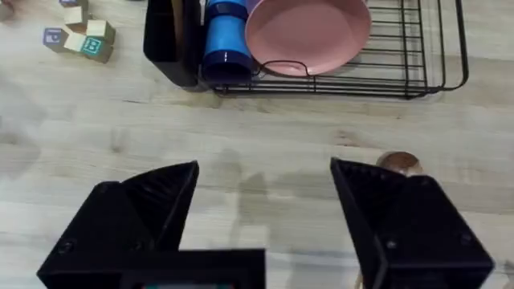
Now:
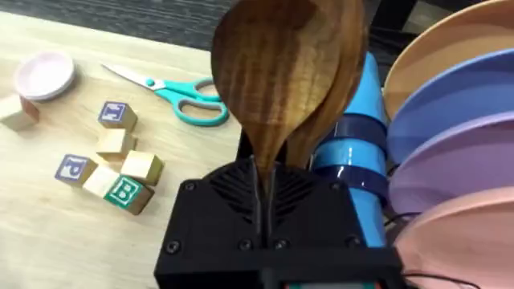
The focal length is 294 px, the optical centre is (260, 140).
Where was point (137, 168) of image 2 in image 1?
[97, 30]
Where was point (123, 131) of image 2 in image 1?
[80, 8]
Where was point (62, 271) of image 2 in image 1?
[67, 100]
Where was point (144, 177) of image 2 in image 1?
[103, 35]
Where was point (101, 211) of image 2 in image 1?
[81, 64]
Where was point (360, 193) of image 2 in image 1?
[229, 18]
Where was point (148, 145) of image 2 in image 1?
[101, 18]
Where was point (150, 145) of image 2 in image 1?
[102, 18]
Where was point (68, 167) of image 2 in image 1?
[50, 36]
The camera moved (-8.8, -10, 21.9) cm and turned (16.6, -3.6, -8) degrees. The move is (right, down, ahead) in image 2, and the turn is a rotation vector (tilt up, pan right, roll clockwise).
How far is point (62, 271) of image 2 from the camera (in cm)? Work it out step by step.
Same point in image 1: (67, 100)
Lens distortion: small
Without the rotation = (67, 100) rotated by (-16.6, 3.6, 8) degrees = (95, 161)
Shift in y = 161 - 271 = -110 px
Pixels from centre = 161 - 140 = 21 px
Depth = (focal length * move down - pixels from centre * move ahead) / shift = (294 * (-10) - 21 * 21.9) / (-110) = (-2940 - 459.9) / (-110) = -3399.9 / (-110) = 30.9 cm
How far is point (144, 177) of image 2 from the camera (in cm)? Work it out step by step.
Same point in image 1: (103, 35)
Lens distortion: small
Without the rotation = (103, 35) rotated by (-16.6, 3.6, 8) degrees = (144, 108)
Shift in y = 108 - 177 = -69 px
Pixels from centre = 108 - 140 = -32 px
Depth = (focal length * move down - pixels from centre * move ahead) / shift = (294 * (-10) - (-32) * 21.9) / (-69) = (-2940 - (-700.8)) / (-69) = -2239.2 / (-69) = 32.5 cm
